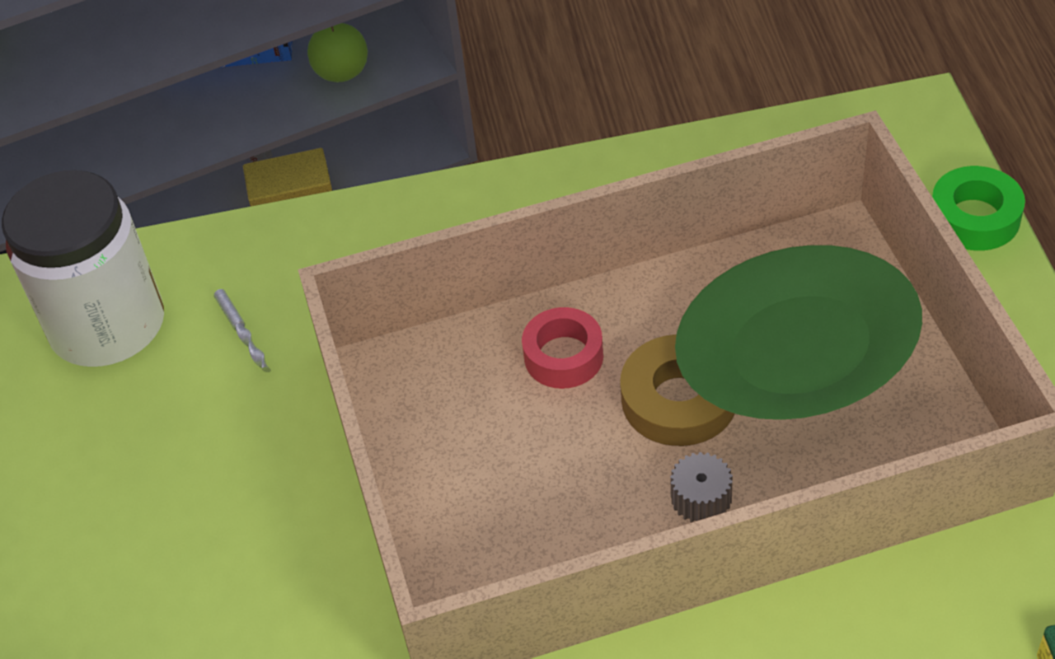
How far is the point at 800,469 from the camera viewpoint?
1.002 m

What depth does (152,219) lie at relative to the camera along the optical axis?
7.167ft

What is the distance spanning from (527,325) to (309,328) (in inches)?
5.82

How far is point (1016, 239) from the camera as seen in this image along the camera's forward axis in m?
1.106

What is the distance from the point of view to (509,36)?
2371 mm

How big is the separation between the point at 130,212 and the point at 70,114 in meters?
0.322

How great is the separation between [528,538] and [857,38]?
4.899 ft

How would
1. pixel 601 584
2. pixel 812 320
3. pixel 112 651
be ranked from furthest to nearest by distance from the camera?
pixel 812 320
pixel 112 651
pixel 601 584

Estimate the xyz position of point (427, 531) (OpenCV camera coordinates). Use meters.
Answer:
(-0.059, 0.118, 0.995)

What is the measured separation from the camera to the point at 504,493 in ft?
3.307

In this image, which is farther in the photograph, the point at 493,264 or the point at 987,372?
the point at 493,264

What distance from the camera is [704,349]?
102.9cm

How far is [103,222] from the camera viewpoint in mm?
1024

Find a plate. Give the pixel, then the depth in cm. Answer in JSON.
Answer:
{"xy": [799, 332], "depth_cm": 102.9}

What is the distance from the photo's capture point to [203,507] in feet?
3.352

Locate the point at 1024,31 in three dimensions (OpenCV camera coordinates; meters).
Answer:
(0.672, -0.402, 2.296)

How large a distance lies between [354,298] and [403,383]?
6.2cm
